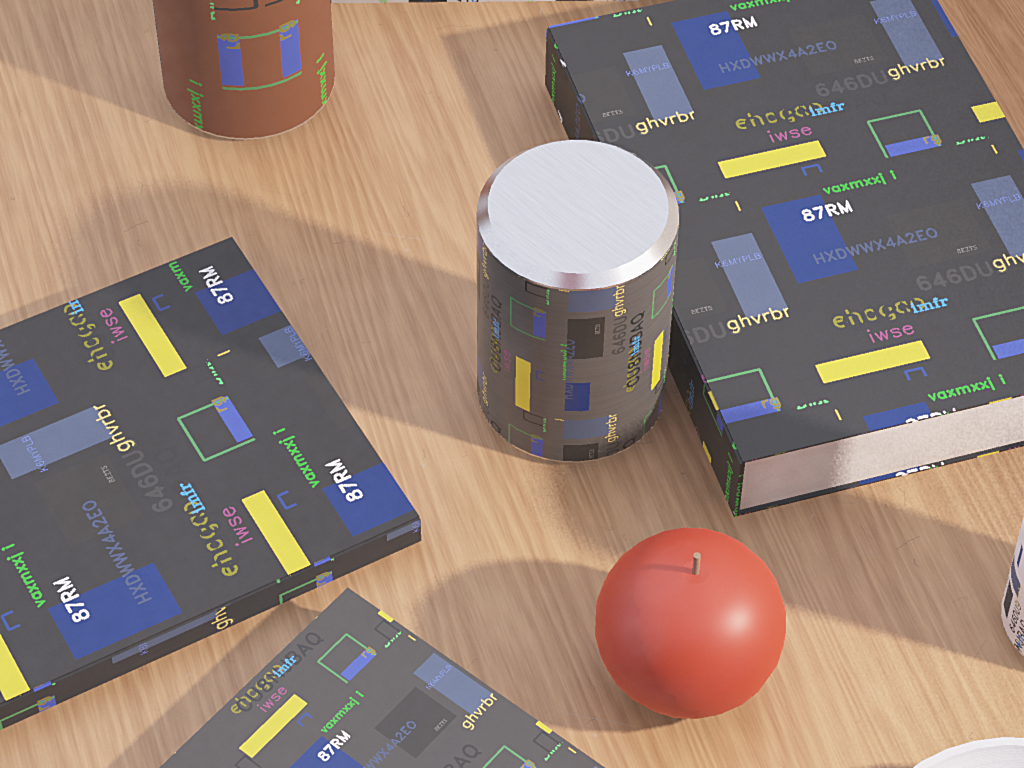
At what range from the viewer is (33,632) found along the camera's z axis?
3.274 feet

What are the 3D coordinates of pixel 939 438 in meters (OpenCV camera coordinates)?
(0.164, 0.021, 1.055)

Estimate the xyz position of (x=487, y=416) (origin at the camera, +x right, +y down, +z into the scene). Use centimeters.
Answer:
(-1.0, 1.3, 107.2)

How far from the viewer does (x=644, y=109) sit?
3.738 ft

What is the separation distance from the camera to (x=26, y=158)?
1.167 metres

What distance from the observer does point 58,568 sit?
1016mm

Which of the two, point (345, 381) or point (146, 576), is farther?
point (345, 381)

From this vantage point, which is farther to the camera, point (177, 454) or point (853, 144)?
point (853, 144)

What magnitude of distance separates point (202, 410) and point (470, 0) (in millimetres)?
266

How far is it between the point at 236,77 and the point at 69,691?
28.3cm

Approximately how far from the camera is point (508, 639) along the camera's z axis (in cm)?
101.5

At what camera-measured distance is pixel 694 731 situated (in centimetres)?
99.1

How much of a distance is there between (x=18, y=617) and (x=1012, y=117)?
1318mm

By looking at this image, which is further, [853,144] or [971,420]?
[853,144]

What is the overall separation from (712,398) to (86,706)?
0.260m

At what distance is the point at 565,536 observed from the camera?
41.13 inches

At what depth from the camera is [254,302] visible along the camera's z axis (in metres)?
1.098
